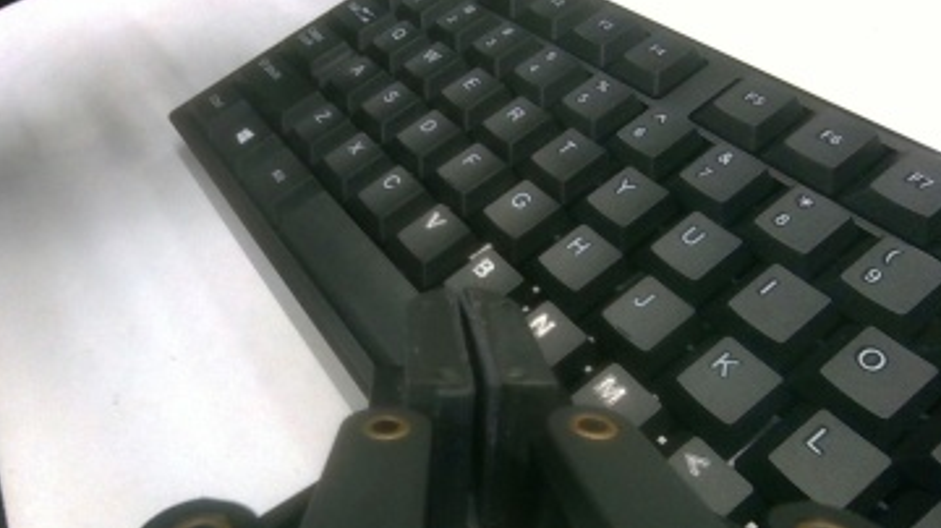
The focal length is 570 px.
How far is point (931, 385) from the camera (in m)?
0.10
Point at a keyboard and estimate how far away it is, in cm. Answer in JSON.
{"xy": [487, 137], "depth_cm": 15.1}
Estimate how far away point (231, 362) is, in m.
0.15
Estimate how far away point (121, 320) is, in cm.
16.8
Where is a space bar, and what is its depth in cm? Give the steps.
Position in the image: (367, 288)
Edge pixels: (327, 300), (386, 256)
Apparent size = √((386 - 327)² + (300 - 256)²) = 74 px
True size ≈ 1.8 cm
Depth = focal length × true size / apparent size = 570 × 1.8 / 74 = 13.9 cm
